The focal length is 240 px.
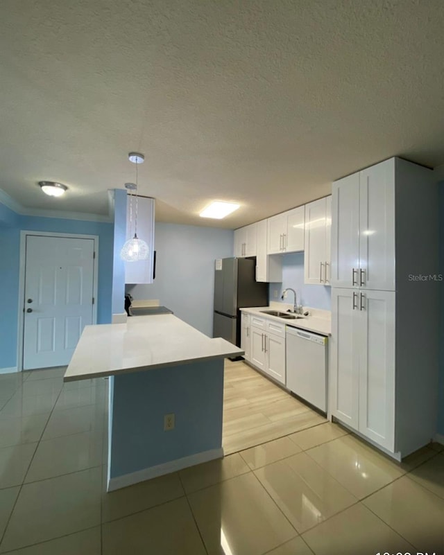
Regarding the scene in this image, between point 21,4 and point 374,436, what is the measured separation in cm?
327

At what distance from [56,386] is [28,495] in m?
1.87

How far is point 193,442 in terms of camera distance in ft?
6.23

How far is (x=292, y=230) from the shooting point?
11.2ft

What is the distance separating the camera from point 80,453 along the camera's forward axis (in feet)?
6.51

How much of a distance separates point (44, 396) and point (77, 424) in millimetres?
907

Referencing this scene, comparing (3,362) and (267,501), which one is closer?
(267,501)

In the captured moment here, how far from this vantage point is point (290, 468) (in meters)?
1.87

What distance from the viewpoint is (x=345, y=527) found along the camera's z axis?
4.64 ft

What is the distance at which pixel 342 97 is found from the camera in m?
1.27

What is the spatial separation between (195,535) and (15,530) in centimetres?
101

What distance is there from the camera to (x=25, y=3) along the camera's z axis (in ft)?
2.83

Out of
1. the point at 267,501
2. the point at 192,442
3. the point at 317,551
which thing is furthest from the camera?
the point at 192,442

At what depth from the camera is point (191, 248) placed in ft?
15.4

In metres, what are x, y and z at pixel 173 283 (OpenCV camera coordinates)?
(-0.90, 0.12, 4.57)

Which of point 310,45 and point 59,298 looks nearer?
point 310,45

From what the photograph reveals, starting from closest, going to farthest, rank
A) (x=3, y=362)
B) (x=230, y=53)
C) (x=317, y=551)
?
(x=230, y=53), (x=317, y=551), (x=3, y=362)

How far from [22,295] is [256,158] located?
154 inches

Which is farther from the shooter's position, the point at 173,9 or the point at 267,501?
the point at 267,501

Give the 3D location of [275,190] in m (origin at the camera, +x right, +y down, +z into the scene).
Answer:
(0.59, -0.96, 2.71)

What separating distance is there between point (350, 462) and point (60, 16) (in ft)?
10.2

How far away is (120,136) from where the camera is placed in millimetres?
1682

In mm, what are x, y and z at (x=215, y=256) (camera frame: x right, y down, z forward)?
(-132, -430, 4883)
